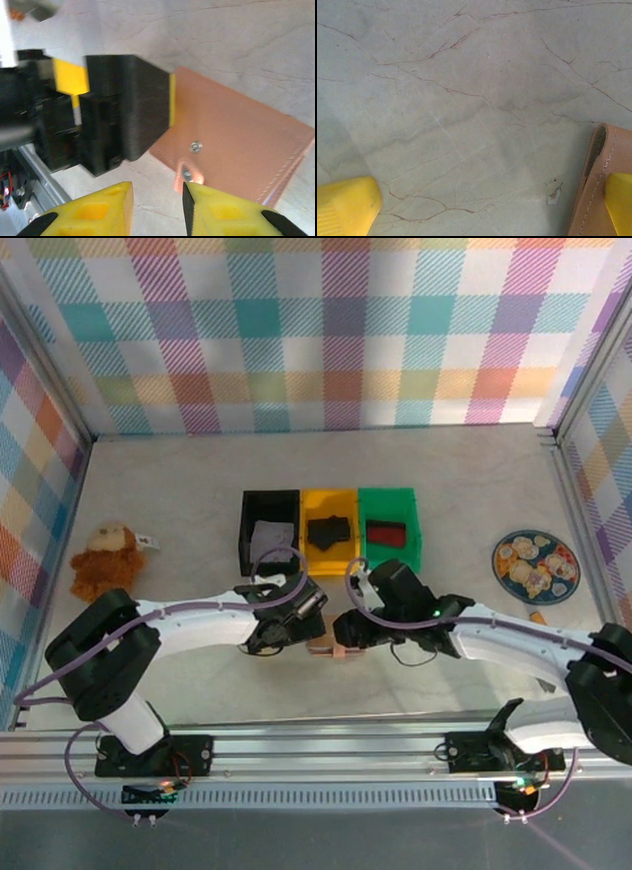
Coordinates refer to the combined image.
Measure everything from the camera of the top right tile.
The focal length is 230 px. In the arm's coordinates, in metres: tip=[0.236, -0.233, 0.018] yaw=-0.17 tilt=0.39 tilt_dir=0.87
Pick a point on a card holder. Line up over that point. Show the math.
Card holder: pixel (631, 154)
Spot straight below the gripper: (486, 180)
Offset right in the image: about 0.056 m
Offset up in the image: about 0.013 m
Image right, in the arm's axes = (cos(yaw), sin(yaw)) = (cos(-0.17), sin(-0.17)) = (0.986, -0.169)
Image up, in the arm's axes = (-sin(yaw), cos(yaw)) = (0.169, 0.986)
Move = offset right * image right + offset up * image up = 0.056 * (0.986, -0.169) + 0.013 * (0.169, 0.986) = (0.057, 0.003) m
Goal = tip + move = (0.236, -0.233) + (0.057, 0.003) = (0.293, -0.230) m
Distance to move = sqrt(0.057^2 + 0.003^2) = 0.057 m
Already lined up (within 0.02 m)? 0.057 >= 0.02, so no
